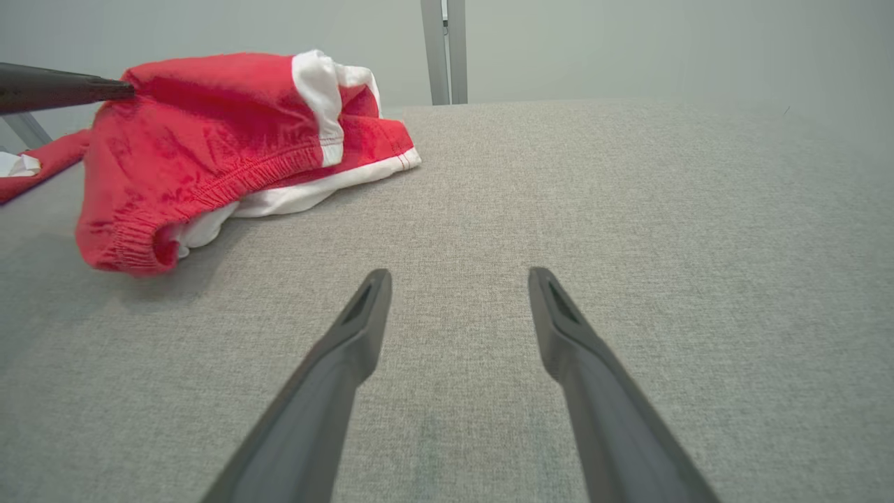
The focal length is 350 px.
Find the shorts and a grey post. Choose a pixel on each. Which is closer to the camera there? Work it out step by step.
Shorts: at (195, 132), depth ~ 22.6 cm
Grey post: at (441, 48), depth ~ 65.2 cm
Comparison: 22.6 < 65.2
Answer: shorts
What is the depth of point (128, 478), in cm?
15.0
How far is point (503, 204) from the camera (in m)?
0.250
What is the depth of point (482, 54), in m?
0.655
